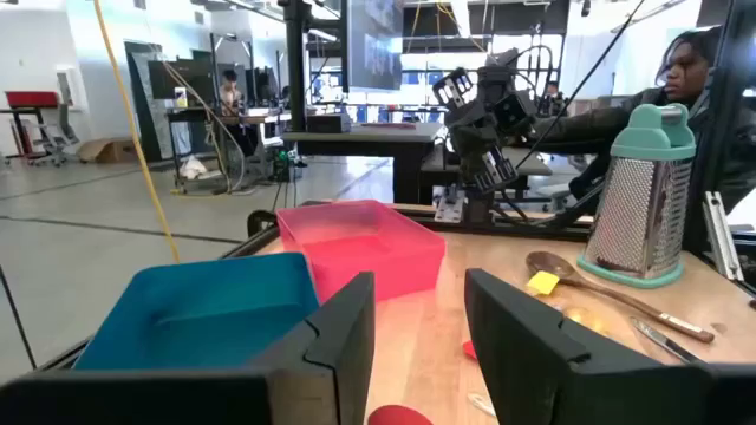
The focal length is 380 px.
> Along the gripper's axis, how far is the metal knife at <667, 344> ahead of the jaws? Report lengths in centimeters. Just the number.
23
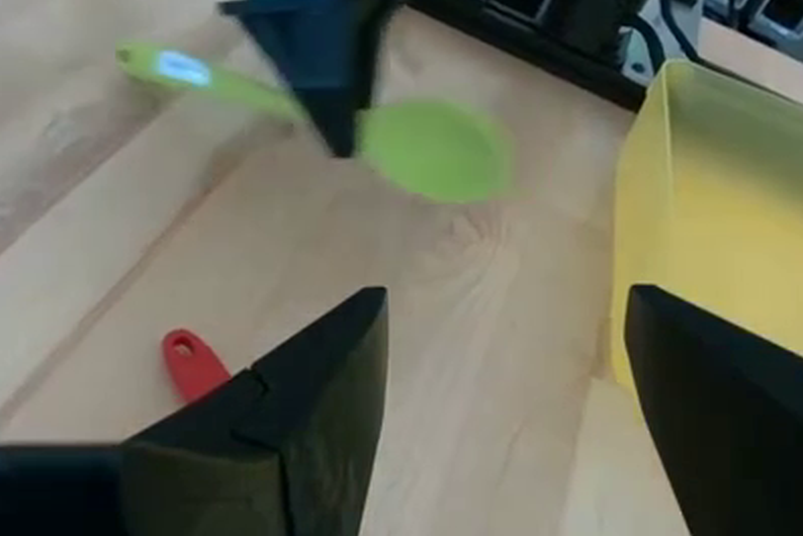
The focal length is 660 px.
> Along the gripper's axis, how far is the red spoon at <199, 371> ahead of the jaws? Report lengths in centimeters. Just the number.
10
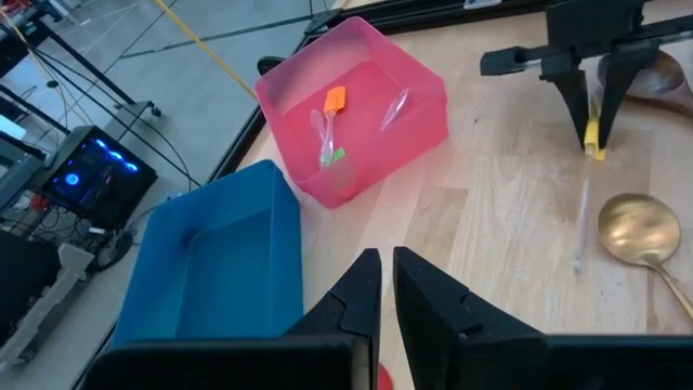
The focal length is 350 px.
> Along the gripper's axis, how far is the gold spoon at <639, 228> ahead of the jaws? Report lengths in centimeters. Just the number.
12
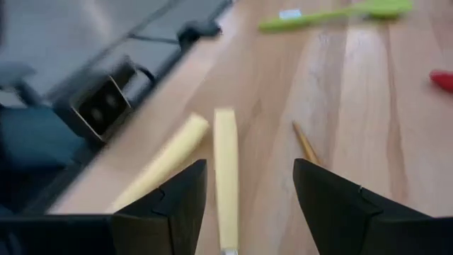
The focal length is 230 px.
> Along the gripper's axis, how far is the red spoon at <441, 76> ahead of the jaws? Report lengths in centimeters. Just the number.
11
